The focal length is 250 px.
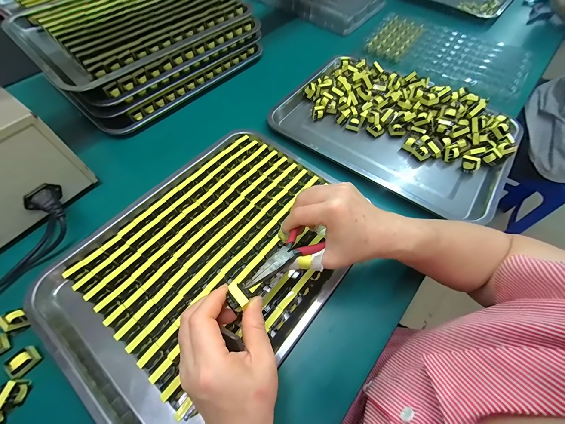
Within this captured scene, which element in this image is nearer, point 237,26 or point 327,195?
point 327,195

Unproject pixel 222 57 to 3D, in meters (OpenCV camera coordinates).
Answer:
(-0.128, -0.328, 0.533)

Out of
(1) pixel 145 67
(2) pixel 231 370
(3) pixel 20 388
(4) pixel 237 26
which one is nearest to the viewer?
(2) pixel 231 370

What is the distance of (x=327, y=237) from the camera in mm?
239

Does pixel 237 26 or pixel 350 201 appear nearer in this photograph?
pixel 350 201

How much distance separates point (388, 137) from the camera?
1.510 ft

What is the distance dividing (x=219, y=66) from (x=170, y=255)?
0.422m

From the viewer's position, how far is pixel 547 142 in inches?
28.10

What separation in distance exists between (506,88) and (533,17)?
0.378 m

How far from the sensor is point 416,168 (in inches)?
16.83

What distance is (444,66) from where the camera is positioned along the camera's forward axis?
53.4 cm

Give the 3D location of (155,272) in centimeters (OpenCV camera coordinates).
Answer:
(-15.8, 7.6, 31.3)

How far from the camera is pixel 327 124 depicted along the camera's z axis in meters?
0.479

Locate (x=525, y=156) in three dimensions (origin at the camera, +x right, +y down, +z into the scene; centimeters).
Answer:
(75.6, -17.3, 78.2)

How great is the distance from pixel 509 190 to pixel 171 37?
146.3 cm

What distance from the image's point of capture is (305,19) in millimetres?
666

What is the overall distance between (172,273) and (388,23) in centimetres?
74.4

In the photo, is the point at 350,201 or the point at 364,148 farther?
the point at 364,148

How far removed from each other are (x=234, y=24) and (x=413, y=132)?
412 mm

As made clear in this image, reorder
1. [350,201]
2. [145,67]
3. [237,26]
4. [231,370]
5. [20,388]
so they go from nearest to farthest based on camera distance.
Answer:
[231,370] → [350,201] → [20,388] → [145,67] → [237,26]

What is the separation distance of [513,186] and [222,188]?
53.92 inches

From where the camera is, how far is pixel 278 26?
714 mm

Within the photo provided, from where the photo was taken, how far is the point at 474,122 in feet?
1.385
